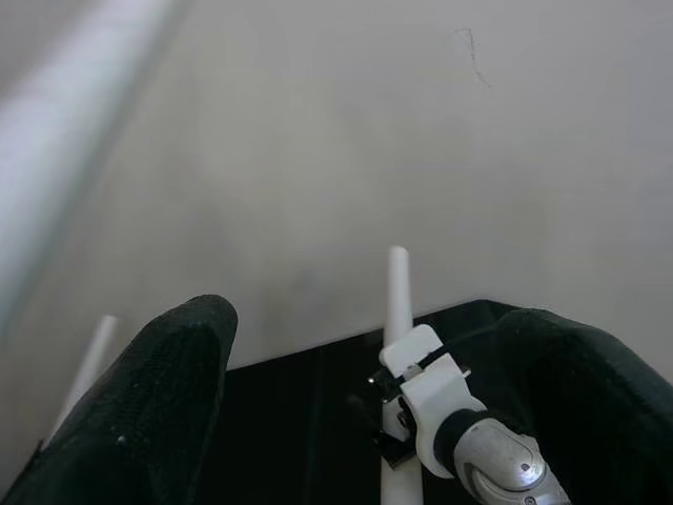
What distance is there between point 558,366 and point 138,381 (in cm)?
7.0

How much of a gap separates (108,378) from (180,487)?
0.020 meters

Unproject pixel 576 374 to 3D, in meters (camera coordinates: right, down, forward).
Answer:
(0.040, 0.021, 0.071)

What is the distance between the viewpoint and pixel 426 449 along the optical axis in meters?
0.287

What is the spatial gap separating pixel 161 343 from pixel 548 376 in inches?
2.72

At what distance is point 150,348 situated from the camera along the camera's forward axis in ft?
0.232

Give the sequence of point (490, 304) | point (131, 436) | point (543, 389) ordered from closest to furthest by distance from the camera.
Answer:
point (131, 436) → point (543, 389) → point (490, 304)

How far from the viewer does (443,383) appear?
0.295m

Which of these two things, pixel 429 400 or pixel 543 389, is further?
pixel 429 400

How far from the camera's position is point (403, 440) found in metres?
0.318

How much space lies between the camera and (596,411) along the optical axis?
0.218 ft

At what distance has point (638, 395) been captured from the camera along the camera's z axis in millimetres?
62

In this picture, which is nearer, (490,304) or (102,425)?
(102,425)

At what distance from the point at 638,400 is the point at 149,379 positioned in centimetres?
7.2

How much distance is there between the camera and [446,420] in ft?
0.942

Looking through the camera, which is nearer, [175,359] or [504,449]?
[175,359]

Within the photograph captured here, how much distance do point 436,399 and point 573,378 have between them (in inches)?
9.25

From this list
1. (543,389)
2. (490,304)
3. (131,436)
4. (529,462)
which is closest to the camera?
(131,436)

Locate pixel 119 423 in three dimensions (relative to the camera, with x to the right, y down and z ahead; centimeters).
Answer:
(-3.0, 2.4, 5.8)

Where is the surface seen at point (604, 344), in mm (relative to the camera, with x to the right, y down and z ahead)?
(45, 16, 72)

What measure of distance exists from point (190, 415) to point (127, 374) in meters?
0.012

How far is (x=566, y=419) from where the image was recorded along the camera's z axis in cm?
7.4

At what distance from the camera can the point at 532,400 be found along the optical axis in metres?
0.085
